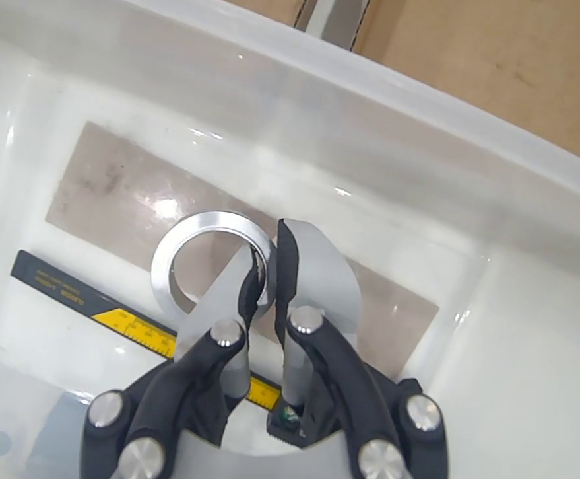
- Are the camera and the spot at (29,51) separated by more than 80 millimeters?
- yes
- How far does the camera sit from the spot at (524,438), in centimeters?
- 19.0 centimeters
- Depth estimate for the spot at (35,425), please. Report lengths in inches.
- 6.7 inches
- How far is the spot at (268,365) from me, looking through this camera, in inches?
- 6.9 inches
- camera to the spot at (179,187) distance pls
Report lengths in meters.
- 0.163 meters
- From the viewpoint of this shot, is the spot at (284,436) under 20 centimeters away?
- yes
